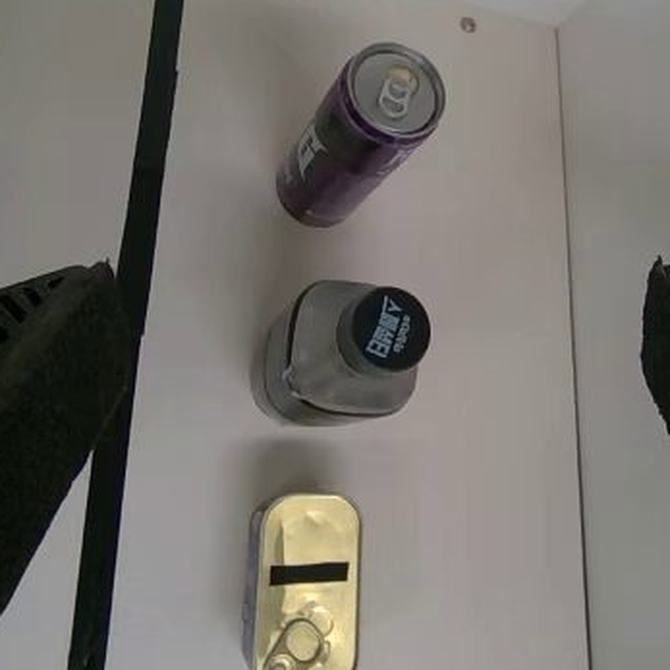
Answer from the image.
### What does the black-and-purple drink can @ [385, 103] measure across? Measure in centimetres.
5.3 centimeters.

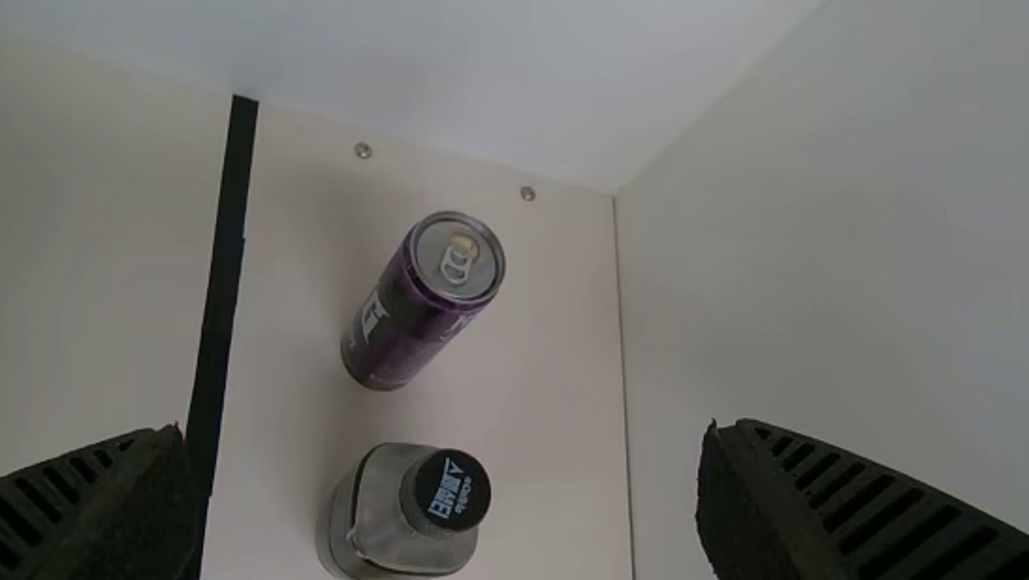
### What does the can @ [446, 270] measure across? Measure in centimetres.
5.3 centimeters.

